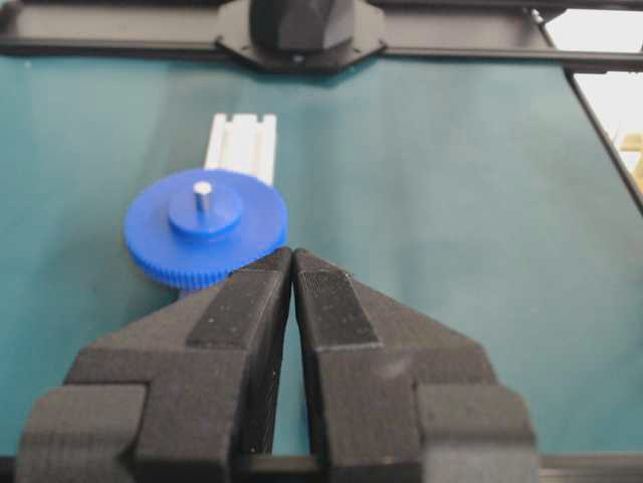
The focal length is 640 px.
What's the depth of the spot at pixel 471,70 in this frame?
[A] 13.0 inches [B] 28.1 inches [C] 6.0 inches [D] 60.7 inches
B
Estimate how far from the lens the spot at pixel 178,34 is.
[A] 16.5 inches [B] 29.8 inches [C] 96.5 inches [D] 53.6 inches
B
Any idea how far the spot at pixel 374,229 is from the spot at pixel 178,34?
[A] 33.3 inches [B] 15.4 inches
B
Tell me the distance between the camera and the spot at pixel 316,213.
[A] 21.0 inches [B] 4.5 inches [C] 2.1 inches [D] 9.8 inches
A
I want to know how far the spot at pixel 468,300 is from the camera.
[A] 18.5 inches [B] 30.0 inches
A
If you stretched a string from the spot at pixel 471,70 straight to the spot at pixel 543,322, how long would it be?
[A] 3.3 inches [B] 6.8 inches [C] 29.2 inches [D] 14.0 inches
D
